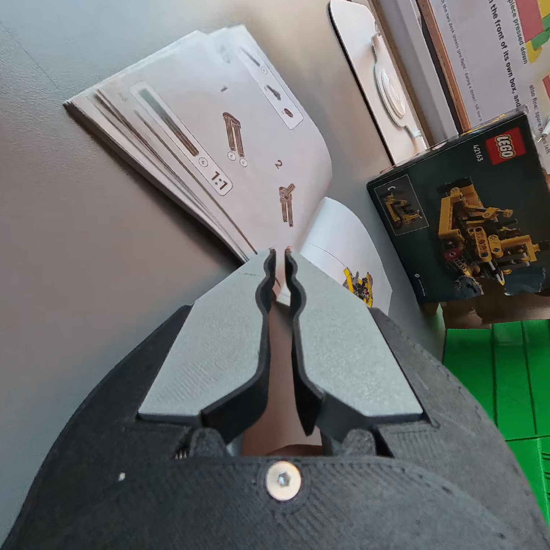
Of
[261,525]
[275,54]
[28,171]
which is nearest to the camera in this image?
[261,525]

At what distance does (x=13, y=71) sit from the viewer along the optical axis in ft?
0.33

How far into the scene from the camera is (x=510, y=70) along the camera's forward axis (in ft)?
0.84

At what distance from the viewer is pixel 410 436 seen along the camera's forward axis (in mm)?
59

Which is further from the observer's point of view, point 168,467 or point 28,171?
point 28,171

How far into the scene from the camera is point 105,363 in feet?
0.33

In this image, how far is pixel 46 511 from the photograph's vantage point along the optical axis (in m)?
0.05

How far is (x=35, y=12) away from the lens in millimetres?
110

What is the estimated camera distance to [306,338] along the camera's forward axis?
0.08m

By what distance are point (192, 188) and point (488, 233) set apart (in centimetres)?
24.6

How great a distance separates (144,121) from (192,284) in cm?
6.9

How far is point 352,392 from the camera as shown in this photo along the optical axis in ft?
0.22

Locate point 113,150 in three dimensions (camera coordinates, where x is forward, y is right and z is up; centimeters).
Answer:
(11.9, -6.3, 4.9)

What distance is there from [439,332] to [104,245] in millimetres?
359

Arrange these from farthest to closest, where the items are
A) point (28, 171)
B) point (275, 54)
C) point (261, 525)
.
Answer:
point (275, 54), point (28, 171), point (261, 525)

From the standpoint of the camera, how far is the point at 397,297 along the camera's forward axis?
0.28 meters

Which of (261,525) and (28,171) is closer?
(261,525)

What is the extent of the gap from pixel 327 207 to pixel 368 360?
0.15 metres

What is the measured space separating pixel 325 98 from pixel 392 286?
0.596 ft

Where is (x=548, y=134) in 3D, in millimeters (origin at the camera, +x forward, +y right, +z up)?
(277, 264, 134)

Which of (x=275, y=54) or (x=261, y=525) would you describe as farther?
(x=275, y=54)

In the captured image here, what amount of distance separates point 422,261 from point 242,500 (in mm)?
292

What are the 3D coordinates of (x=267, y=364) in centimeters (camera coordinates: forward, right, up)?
(7.8, -0.2, -2.4)
